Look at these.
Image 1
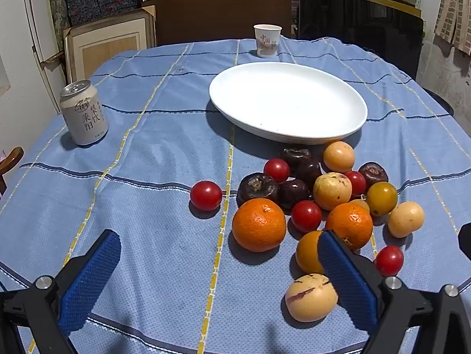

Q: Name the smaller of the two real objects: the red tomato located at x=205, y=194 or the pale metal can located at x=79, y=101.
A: red tomato
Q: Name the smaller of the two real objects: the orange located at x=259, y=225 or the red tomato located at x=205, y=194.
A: red tomato
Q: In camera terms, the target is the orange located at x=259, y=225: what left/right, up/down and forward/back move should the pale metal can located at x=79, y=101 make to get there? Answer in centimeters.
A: right: 22.9 / down: 13.7 / back: 10.7
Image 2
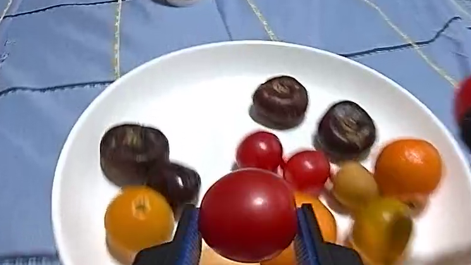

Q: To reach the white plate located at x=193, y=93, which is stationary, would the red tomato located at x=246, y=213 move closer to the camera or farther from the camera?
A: farther
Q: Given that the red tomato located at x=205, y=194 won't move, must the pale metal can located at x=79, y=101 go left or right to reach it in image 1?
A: right
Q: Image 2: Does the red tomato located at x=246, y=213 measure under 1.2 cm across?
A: No.
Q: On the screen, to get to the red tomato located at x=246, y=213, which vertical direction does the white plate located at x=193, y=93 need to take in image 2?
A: down
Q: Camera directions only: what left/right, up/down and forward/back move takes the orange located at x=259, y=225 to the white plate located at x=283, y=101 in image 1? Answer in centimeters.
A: right: 7.8 / up: 15.5 / forward: 20.3
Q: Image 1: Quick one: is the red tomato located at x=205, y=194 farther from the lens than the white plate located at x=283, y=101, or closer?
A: closer
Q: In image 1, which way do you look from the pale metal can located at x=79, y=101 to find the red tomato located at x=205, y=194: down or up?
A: down
